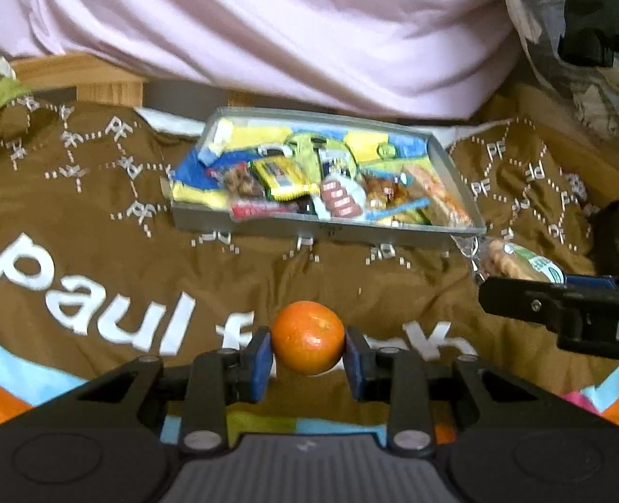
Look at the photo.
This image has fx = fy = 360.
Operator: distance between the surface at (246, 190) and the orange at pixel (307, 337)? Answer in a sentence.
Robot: A string stretched from the surface at (246, 190) to the orange at pixel (307, 337) would measure 26.9 centimetres.
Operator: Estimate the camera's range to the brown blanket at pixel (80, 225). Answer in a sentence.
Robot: The depth at the brown blanket at pixel (80, 225) is 29.4 centimetres.
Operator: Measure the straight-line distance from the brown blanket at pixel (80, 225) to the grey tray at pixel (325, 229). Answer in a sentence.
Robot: The Euclidean distance from the brown blanket at pixel (80, 225) to the grey tray at pixel (325, 229) measures 25.0 centimetres.
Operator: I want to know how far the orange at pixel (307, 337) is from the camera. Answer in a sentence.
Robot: The camera is separated from the orange at pixel (307, 337) by 13.4 centimetres.
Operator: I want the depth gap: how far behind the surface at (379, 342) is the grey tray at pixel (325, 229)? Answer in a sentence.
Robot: From the camera, the grey tray at pixel (325, 229) is more distant than the surface at (379, 342) by 8.3 centimetres.
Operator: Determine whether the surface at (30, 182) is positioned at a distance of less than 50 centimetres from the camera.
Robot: yes
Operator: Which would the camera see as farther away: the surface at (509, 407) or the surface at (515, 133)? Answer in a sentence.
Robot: Comparing the surface at (515, 133) and the surface at (509, 407), the more distant object is the surface at (515, 133).
